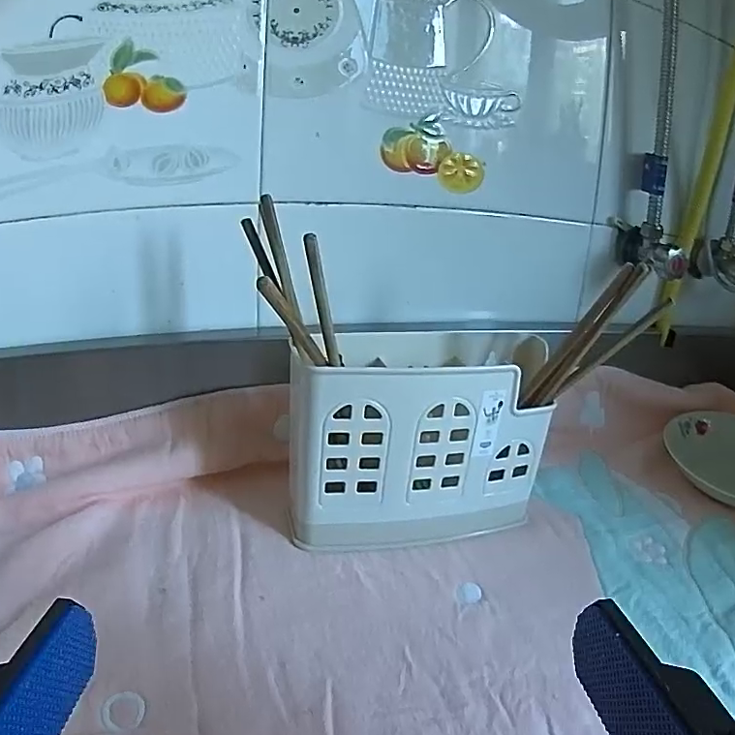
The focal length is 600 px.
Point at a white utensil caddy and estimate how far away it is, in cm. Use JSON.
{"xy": [412, 451], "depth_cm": 40.0}
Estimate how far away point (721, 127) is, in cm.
45.0
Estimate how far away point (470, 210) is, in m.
0.50
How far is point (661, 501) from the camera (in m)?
0.50
